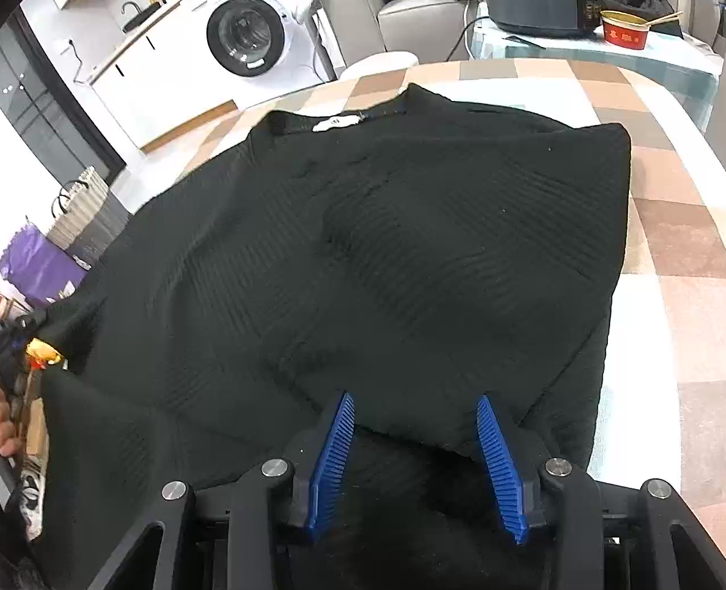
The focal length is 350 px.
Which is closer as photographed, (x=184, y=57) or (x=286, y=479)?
(x=286, y=479)

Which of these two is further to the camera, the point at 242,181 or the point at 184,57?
the point at 184,57

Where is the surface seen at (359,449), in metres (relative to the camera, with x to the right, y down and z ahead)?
(-0.003, 0.067, 0.143)

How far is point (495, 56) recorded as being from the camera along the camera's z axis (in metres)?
0.574

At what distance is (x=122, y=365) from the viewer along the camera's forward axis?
24.8 centimetres

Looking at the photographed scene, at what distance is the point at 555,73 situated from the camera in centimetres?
28.6

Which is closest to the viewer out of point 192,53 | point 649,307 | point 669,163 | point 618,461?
point 618,461

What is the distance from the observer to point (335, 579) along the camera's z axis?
110mm

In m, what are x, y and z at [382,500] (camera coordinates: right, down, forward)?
(0.006, 0.084, 0.127)

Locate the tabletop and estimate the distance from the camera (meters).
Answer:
(685, 230), 0.149 meters

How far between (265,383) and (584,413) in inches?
6.24

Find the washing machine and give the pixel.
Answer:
[242, 36]

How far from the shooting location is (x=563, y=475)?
2.51 inches

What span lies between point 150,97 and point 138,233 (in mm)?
2209

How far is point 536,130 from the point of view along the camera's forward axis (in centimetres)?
21.3

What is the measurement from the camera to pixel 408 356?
161 millimetres

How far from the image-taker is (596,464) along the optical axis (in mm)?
114

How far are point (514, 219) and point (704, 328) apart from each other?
0.416 feet

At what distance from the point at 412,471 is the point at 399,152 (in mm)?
219
